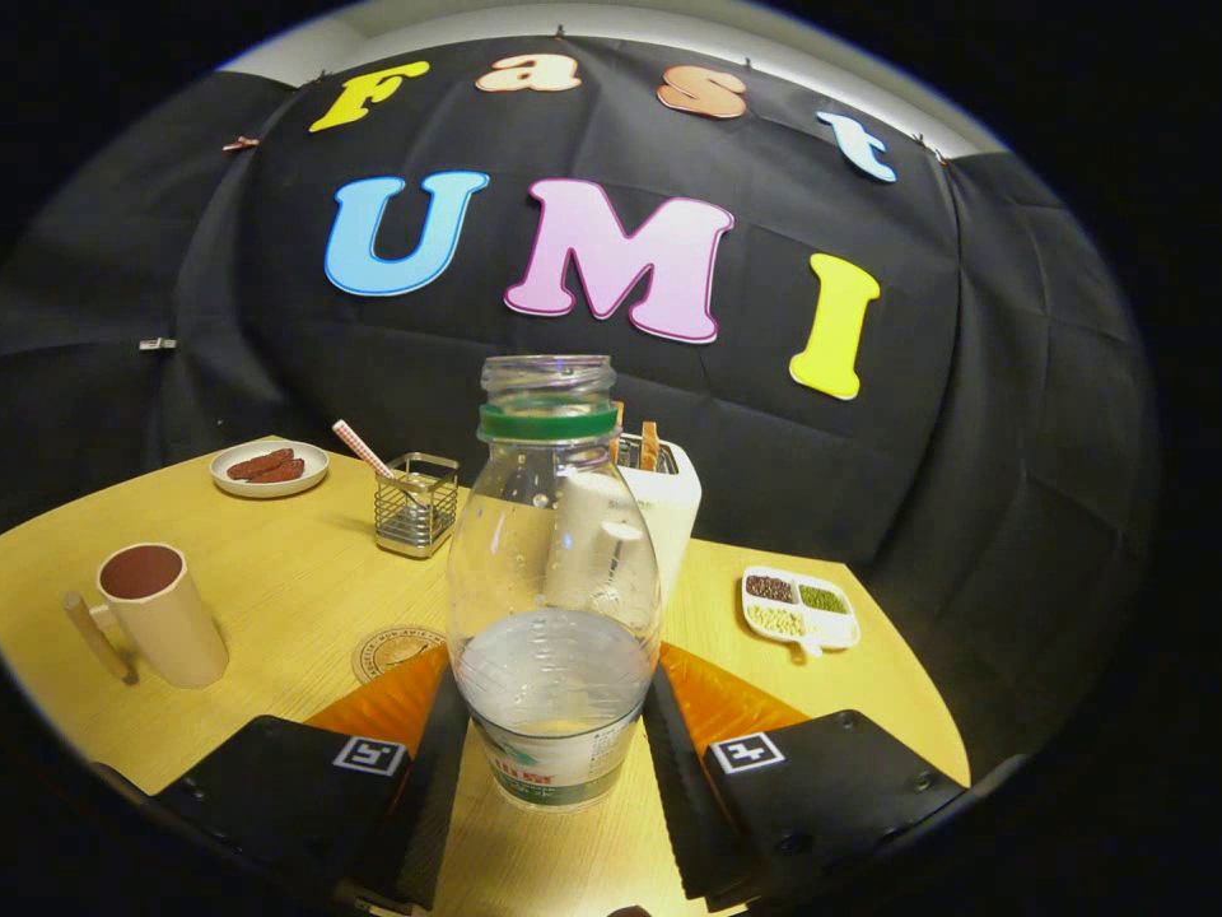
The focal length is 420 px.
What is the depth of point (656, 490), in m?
0.31
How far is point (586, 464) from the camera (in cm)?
9.2
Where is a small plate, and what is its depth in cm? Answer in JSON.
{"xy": [261, 447], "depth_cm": 65.4}
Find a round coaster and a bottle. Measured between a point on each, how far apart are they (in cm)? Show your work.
Round coaster: at (391, 645), depth: about 28.4 cm
Bottle: at (550, 564), depth: about 9.0 cm
Difference in the image plane: about 18.3 cm
Depth difference = 28.4 - 9.0 = 19.4 cm
Distance = sqrt(difference in the image plane^2 + depth difference^2) = sqrt(18.3^2 + 19.4^2) = 26.7 cm
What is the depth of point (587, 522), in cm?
9.1
